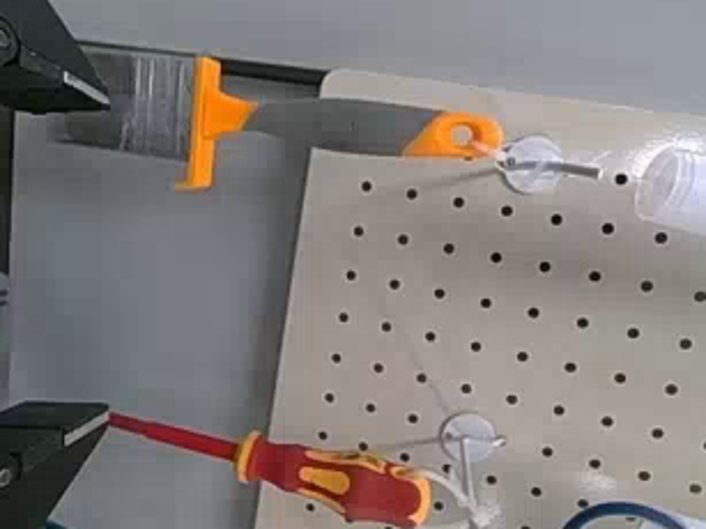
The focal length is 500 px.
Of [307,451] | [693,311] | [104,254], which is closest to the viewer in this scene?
[307,451]

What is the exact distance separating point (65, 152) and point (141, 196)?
74mm

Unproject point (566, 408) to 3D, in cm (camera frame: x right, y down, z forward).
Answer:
(14.2, 9.6, 33.6)

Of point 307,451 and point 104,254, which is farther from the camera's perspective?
point 104,254

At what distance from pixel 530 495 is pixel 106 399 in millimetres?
341

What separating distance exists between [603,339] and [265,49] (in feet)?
0.980

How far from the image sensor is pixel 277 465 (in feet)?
0.824

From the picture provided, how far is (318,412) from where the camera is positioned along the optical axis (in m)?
0.351

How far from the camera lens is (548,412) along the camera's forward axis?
1.109 ft

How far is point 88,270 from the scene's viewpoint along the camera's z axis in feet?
1.302

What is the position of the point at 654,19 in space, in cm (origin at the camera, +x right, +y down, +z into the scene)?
(18.2, -14.9, 30.7)

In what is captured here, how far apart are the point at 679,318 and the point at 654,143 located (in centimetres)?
11.0

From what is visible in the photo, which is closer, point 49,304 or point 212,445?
point 212,445

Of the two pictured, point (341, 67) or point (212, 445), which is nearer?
point (212, 445)

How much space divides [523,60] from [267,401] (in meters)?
0.300

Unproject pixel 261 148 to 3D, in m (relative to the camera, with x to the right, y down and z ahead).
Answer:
(-0.067, -0.084, 0.358)

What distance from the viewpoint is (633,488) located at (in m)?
0.339

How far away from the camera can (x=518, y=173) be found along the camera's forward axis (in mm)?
312

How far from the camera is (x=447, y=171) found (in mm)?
318

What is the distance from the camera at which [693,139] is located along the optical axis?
0.968ft

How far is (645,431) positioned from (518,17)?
28.0cm

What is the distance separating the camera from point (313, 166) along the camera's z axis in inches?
12.98

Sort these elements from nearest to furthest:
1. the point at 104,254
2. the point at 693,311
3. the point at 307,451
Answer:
the point at 307,451, the point at 693,311, the point at 104,254
